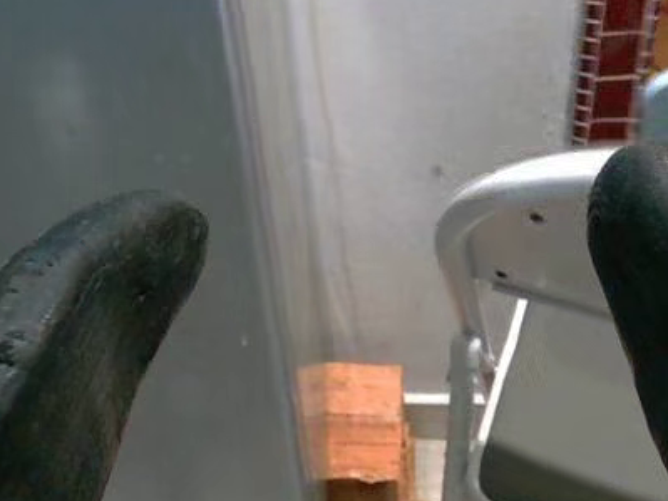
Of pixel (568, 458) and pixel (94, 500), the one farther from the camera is pixel (568, 458).
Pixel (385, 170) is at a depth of 85.9 centimetres.
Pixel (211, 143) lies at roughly 36.2 centimetres from the camera.
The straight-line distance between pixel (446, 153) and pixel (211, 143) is 51.7 centimetres.
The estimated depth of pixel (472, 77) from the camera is 77.0 centimetres.
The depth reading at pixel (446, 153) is 83.3 centimetres.
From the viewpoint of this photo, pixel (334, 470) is 84.8 centimetres away.
